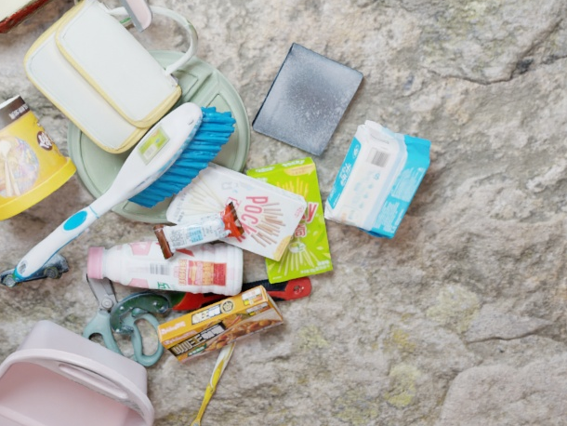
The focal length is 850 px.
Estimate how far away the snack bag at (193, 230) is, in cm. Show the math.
Opposite edges: (159, 246), (238, 219)
True size parallel to the image plane ≈ 10.1 cm
Size in the image = √((238 − 159)² + (246 − 219)²) = 83 px
Distance from the camera = focal length × true size ÷ size in the image = 850 × 10.1 ÷ 83 = 103.4 cm
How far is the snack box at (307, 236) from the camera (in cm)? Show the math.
Opposite edges: (280, 163), (302, 277)
True size parallel to the image plane ≈ 15.0 cm
Size in the image = √((302 − 280)² + (277 − 163)²) = 116 px
Distance from the camera = focal length × true size ÷ size in the image = 850 × 15.0 ÷ 116 = 109.9 cm
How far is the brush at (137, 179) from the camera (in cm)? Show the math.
Opposite edges: (11, 285), (196, 105)
True size parallel to the image plane ≈ 30.6 cm
Size in the image = √((196 − 11)² + (285 − 105)²) = 258 px
Distance from the camera = focal length × true size ÷ size in the image = 850 × 30.6 ÷ 258 = 100.8 cm
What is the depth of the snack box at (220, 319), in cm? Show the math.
Opposite edges: (164, 347), (275, 303)
True size parallel to the image plane ≈ 15.8 cm
Size in the image = √((275 − 164)² + (347 − 303)²) = 119 px
Distance from the camera = focal length × true size ÷ size in the image = 850 × 15.8 ÷ 119 = 112.9 cm
